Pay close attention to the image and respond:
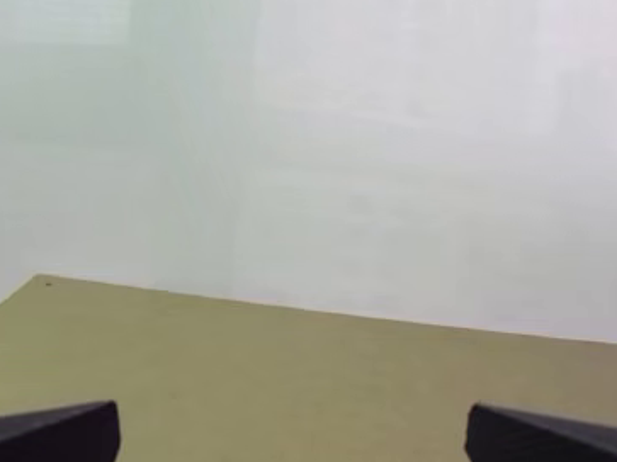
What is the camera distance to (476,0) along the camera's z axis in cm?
52.3

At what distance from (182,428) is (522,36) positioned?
468 mm

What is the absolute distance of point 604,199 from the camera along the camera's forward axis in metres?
0.571

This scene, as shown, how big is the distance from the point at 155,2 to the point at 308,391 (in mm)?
373

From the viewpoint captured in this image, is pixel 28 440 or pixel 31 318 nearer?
pixel 28 440

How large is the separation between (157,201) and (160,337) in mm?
145

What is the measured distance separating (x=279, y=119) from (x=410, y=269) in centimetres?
19.4

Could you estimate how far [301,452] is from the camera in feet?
1.120

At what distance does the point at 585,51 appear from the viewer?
0.538 m

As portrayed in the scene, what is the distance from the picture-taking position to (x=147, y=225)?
55.8cm

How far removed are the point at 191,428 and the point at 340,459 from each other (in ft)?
0.311

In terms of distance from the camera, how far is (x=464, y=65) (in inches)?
21.16

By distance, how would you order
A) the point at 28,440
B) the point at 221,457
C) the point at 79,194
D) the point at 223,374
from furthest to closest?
the point at 79,194 > the point at 223,374 > the point at 221,457 > the point at 28,440

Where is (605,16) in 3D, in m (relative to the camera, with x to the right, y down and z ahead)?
(0.310, -0.229, 0.530)

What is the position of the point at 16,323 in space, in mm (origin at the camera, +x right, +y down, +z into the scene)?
(-246, 76, 449)

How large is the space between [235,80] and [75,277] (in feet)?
0.835

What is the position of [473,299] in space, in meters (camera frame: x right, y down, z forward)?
(0.170, 0.070, 0.587)

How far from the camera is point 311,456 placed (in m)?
0.338

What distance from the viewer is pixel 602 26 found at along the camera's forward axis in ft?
1.746

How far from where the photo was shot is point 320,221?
56.5 centimetres

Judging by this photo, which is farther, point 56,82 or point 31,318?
point 56,82

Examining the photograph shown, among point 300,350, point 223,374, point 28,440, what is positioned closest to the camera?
point 28,440

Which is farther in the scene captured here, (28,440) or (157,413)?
(157,413)
